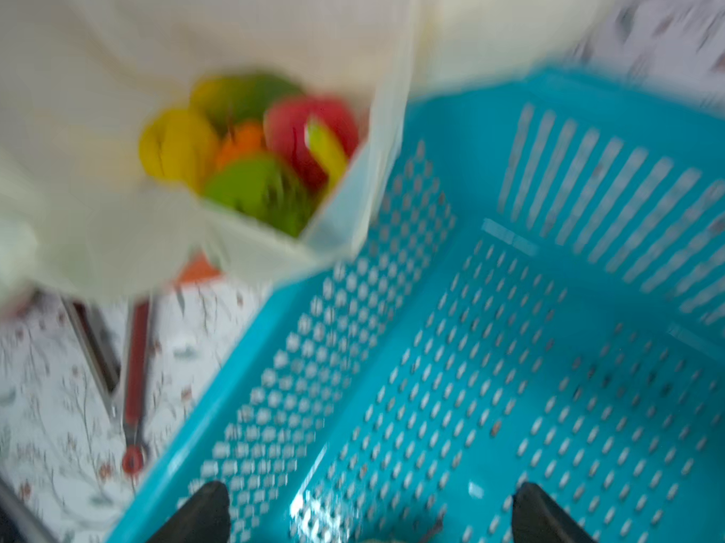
In the gripper frame, how far must I translate up or down so I'm aligned with the green knobbly fruit seen at 256,186?
Answer: up: 4.5 centimeters
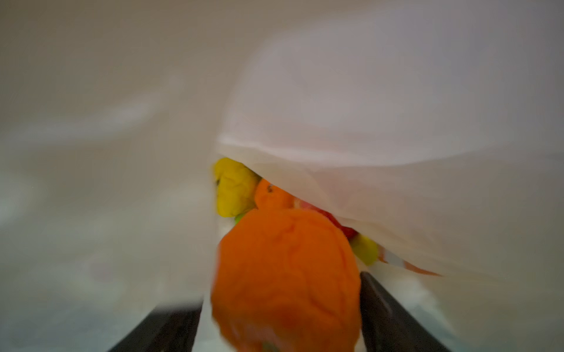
In the gripper frame, how far must I translate up or down so I'm aligned with the plastic bag seen at 394,111?
Answer: up: 4.3 centimeters
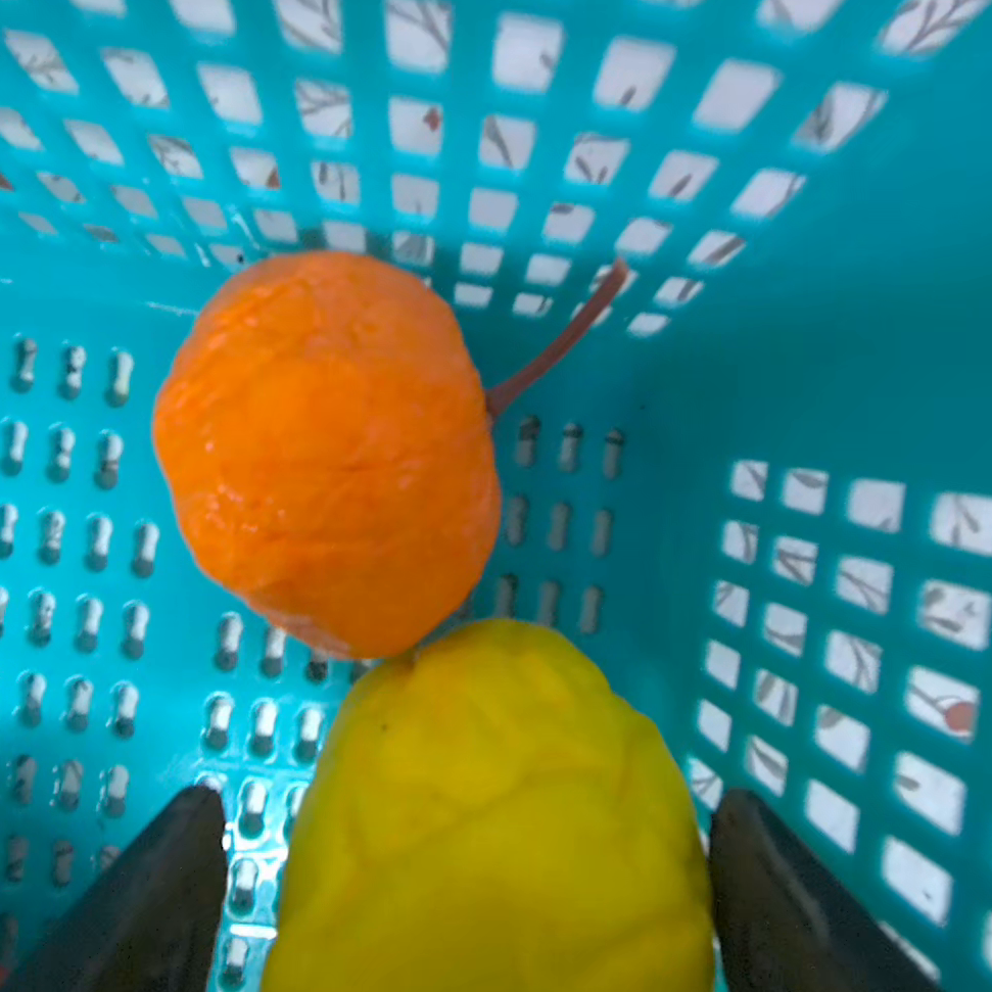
In the gripper frame, how far must I translate up or down so I'm aligned with the orange fruit seen at 323,414?
Answer: up: 5.3 centimeters
